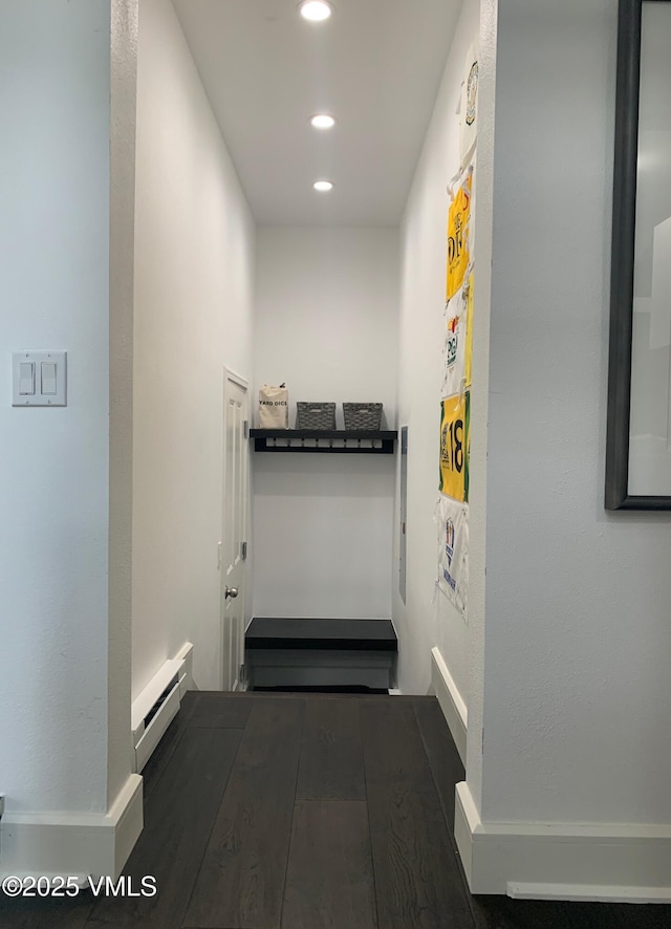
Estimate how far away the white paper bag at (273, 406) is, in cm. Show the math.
Opposite edges: (272, 385), (272, 429)
Physical span ≈ 30.5 cm
Span in the image = 429 - 385 = 44 px
Focal length ≈ 630 px
Depth = focal length * physical span / span in the image = 630 * 30.5 / 44 = 436.7 cm
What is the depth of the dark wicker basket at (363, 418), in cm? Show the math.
Opposite edges: (343, 417), (382, 417)
Physical span ≈ 27.7 cm
Span in the image = 382 - 343 = 39 px
Depth = focal length * physical span / span in the image = 630 * 27.7 / 39 = 447.5 cm
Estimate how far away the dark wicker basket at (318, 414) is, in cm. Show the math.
Opposite edges: (295, 416), (335, 416)
Physical span ≈ 28.0 cm
Span in the image = 335 - 295 = 40 px
Depth = focal length * physical span / span in the image = 630 * 28.0 / 40 = 441.0 cm
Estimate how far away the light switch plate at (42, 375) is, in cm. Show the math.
Opposite edges: (39, 350), (39, 407)
Physical span ≈ 11.7 cm
Span in the image = 407 - 350 = 57 px
Depth = focal length * physical span / span in the image = 630 * 11.7 / 57 = 129.3 cm
